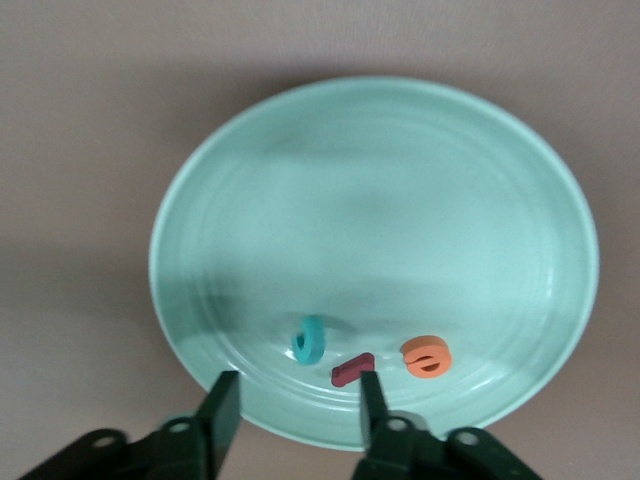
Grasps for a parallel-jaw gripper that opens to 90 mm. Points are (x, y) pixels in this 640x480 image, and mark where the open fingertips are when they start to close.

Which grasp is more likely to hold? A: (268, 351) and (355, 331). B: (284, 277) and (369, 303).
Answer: A

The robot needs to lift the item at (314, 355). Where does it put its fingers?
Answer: [[281, 321], [340, 354]]

